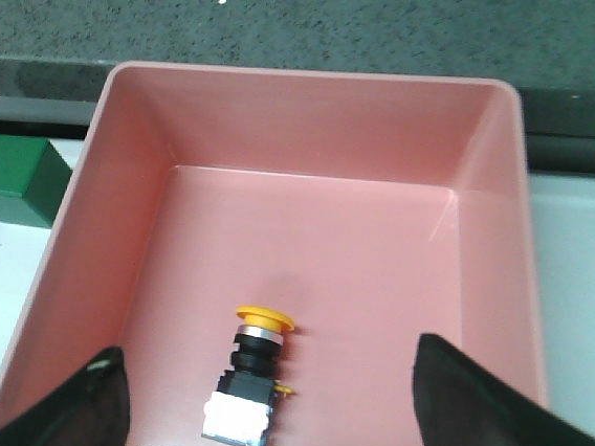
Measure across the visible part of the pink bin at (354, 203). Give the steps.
Actual span ≈ 23.5 cm
Edge pixels: (37, 277), (536, 302)
Span in pixels = √((536 − 37)² + (302 − 277)²) = 500 px
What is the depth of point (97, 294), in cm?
30.7
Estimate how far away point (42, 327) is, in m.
0.257
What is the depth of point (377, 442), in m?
0.299
